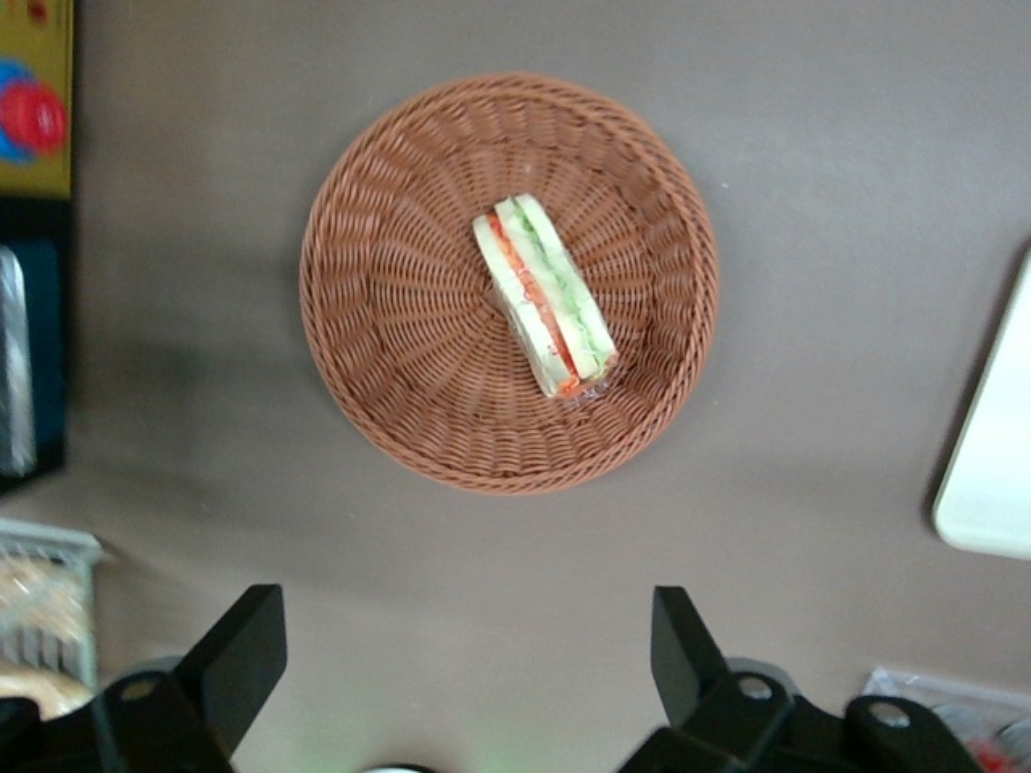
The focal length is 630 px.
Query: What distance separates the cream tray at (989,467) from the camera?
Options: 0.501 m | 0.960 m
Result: 0.501 m
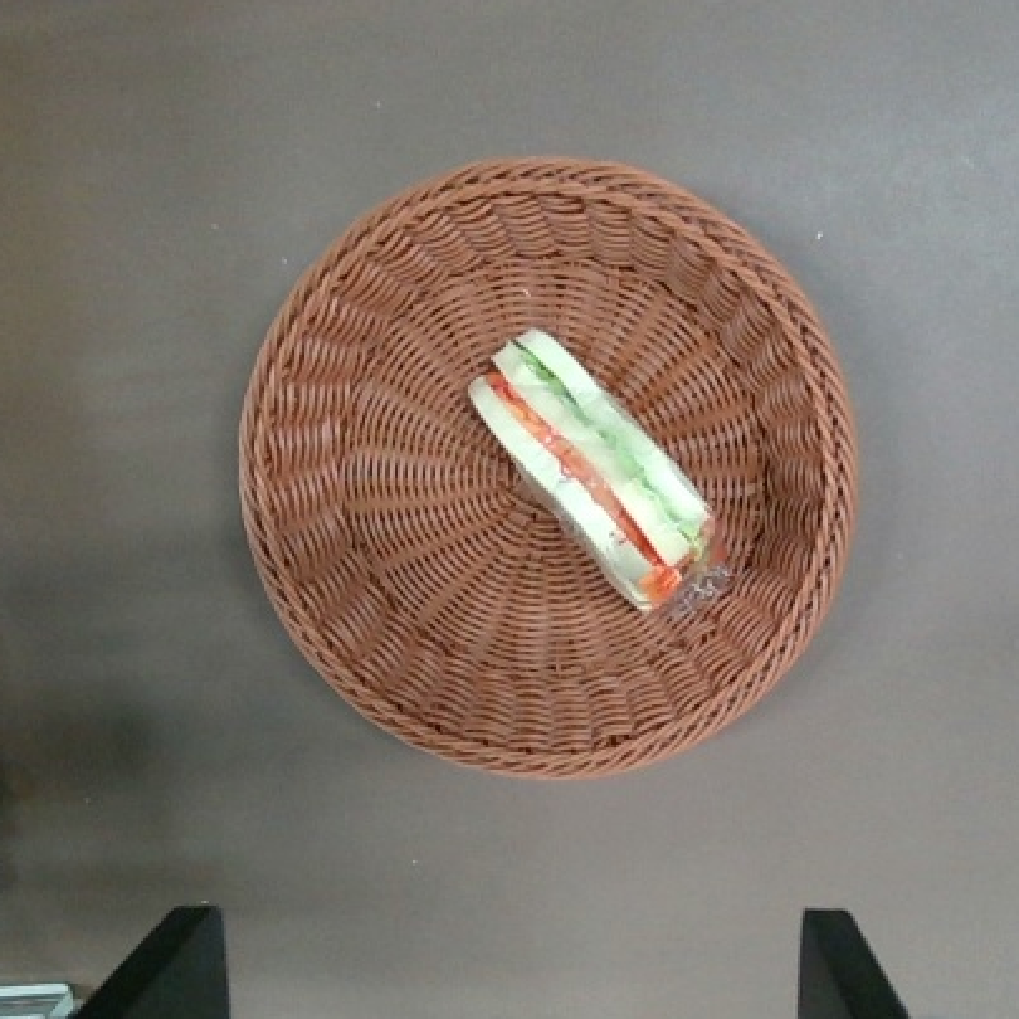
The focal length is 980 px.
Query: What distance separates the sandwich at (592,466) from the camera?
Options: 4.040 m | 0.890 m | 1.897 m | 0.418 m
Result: 0.418 m
